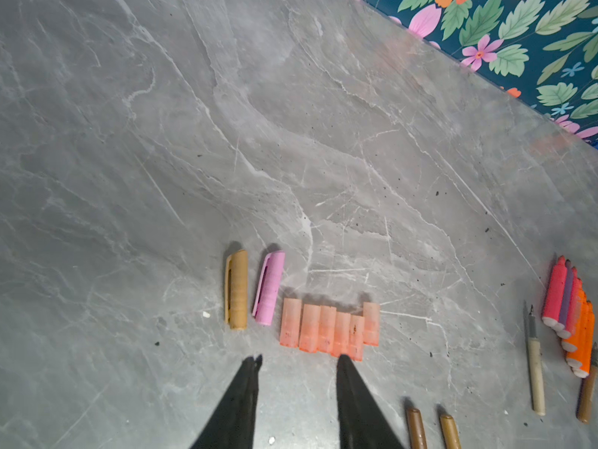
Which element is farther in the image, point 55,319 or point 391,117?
point 391,117

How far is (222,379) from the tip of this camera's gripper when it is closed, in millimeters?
125

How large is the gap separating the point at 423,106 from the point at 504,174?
6.94 inches

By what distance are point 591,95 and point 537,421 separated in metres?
0.559

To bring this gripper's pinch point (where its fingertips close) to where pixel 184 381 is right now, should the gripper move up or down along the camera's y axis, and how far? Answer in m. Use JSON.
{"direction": "down", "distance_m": 0.054}

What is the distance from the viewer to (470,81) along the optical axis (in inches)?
16.25

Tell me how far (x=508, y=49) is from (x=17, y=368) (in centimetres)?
68.3

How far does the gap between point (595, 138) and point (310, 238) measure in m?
0.765

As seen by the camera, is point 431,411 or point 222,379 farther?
point 431,411

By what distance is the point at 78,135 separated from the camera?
0.623 feet

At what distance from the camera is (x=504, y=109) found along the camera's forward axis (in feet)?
1.434

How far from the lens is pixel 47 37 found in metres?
0.198

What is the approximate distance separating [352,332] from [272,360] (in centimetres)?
7.3

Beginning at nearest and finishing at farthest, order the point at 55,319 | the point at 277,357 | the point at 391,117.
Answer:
1. the point at 55,319
2. the point at 277,357
3. the point at 391,117

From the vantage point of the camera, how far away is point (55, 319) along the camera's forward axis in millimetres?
162

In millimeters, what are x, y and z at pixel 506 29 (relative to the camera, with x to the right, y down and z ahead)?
(326, -285, 391)

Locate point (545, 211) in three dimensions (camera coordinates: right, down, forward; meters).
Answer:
(0.419, -0.020, 0.421)

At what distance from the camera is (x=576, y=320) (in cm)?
35.6

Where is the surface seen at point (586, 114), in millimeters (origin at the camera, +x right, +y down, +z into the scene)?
(597, -214, 516)

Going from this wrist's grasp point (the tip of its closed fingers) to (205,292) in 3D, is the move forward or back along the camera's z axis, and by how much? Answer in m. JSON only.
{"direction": "forward", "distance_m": 0.103}

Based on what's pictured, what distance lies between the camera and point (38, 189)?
6.83 inches

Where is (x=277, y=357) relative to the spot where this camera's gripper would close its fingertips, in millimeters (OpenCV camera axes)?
(-19, 52, 112)

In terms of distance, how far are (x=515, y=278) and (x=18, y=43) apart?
1.889 ft

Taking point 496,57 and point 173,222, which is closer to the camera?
point 173,222

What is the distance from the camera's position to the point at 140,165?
20.1cm

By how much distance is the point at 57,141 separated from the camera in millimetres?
184

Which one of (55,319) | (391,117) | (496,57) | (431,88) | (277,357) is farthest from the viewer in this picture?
(496,57)
